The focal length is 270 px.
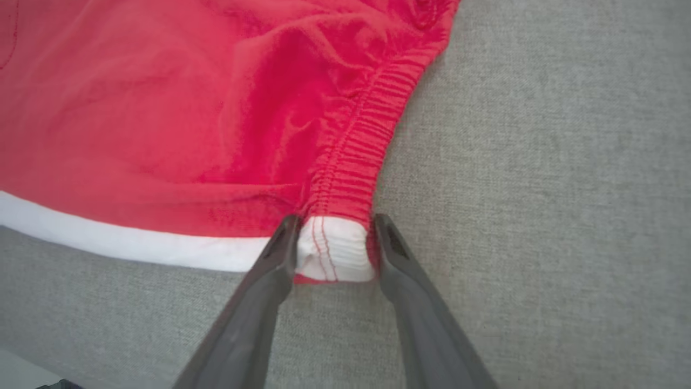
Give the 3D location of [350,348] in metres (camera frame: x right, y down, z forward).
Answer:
(0.002, 0.054, 0.091)

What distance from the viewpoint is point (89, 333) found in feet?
0.367

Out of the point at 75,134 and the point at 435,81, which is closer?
the point at 435,81

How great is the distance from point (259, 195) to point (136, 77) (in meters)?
0.099

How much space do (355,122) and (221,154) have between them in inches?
2.39

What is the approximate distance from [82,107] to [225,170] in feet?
0.332

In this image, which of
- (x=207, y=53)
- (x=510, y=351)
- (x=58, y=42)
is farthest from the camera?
(x=58, y=42)

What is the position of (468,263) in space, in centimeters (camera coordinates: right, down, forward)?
(4.2, 2.4, 8.9)

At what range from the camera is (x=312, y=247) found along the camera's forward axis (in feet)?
0.280

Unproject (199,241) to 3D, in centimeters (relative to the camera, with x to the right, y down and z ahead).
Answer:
(-6.1, 2.1, 11.1)

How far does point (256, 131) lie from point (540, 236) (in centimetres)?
11.3

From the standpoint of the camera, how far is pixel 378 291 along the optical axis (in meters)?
0.093

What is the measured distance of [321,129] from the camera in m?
0.104

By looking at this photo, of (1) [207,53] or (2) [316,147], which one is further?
(1) [207,53]

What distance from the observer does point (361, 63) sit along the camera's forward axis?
0.347 feet

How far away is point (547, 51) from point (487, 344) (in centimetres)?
11.5

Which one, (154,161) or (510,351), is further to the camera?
(154,161)

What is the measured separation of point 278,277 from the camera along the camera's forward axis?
2.97 inches

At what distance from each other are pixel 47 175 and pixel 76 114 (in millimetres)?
36

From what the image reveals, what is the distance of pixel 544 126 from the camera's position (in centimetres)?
9.7

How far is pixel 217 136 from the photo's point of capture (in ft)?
0.386

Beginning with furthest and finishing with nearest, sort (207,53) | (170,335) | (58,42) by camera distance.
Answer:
(58,42), (207,53), (170,335)

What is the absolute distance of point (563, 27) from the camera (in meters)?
0.108
